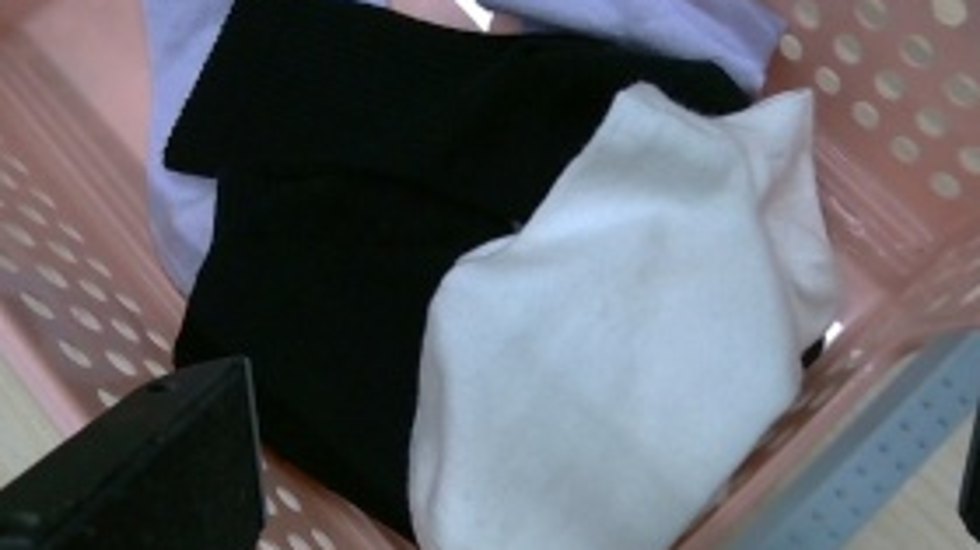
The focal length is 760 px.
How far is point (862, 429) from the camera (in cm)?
14.7
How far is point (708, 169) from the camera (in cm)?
18.2
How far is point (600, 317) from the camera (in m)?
0.18
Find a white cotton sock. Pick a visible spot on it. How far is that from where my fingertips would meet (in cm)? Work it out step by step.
Where the fingertips would meet: pixel (604, 383), depth: about 11.2 cm
White cotton sock: pixel (624, 320), depth: about 17.6 cm
Ahead = object depth - fingertip depth = 17.6 - 11.2 = 6.4 cm
Right of the fingertips: about 1.0 cm
Down from the fingertips: about -1.1 cm
Straight-line distance = sqrt(ahead^2 + right^2 + down^2) = sqrt(6.4^2 + 1.0^2 + (-1.1)^2) = 6.6 cm
